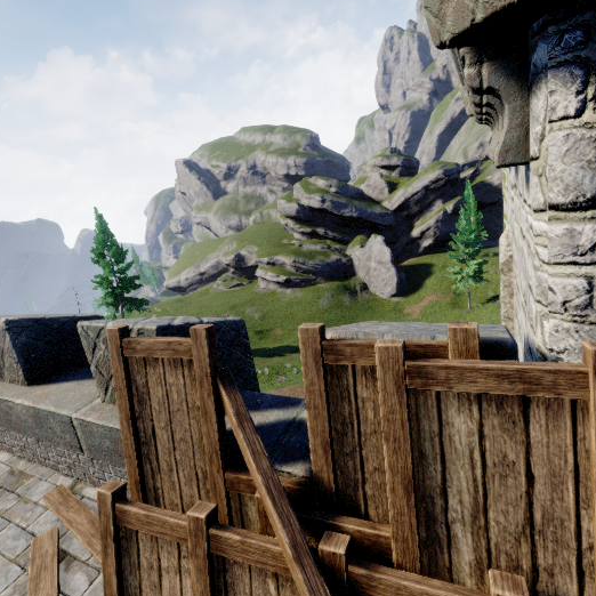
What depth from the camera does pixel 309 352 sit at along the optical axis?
2561mm

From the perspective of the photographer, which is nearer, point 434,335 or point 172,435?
point 434,335

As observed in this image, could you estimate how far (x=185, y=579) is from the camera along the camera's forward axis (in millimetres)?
2869

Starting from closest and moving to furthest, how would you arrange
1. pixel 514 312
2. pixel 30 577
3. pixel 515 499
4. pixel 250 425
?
pixel 515 499
pixel 250 425
pixel 30 577
pixel 514 312

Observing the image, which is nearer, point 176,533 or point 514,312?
point 176,533

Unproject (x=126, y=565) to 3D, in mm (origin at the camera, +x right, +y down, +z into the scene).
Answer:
(-1420, 2189, 3107)

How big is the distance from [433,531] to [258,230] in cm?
6790

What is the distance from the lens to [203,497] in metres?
3.23

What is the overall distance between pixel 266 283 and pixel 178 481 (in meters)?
54.1

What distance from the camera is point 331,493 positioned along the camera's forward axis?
2.69 metres

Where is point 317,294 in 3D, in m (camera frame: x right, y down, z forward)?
(2.73, -0.72, 51.91)

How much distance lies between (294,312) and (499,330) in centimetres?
4639

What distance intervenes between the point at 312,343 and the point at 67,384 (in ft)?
14.2

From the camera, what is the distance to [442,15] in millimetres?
2063

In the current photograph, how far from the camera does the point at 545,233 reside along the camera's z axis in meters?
2.36

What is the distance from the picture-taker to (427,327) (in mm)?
3202

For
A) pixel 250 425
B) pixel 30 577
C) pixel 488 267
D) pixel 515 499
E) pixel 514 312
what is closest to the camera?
pixel 515 499

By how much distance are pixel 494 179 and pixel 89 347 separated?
2547 inches

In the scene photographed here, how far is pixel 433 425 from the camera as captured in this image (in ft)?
7.26

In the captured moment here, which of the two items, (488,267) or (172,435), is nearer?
(172,435)

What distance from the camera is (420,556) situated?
2.35m

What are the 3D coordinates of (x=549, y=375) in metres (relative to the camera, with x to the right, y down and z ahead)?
(1.26, 0.38, 1.91)

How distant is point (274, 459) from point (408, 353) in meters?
1.55
